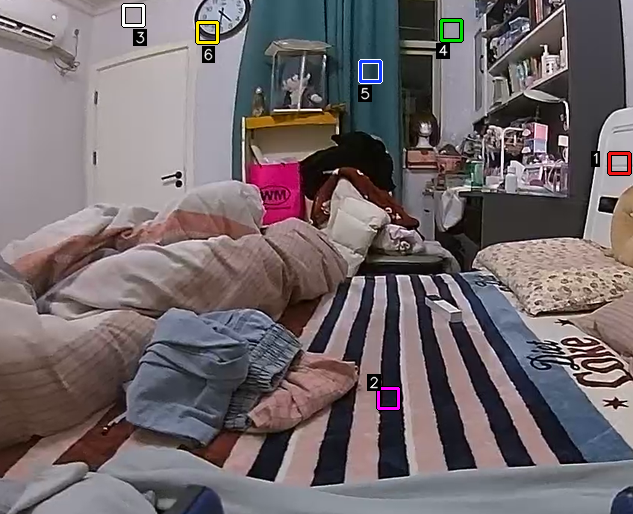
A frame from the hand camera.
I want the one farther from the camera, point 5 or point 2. point 5
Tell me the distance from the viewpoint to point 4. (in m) 2.93
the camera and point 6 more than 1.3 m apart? Yes
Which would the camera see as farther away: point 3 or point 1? point 3
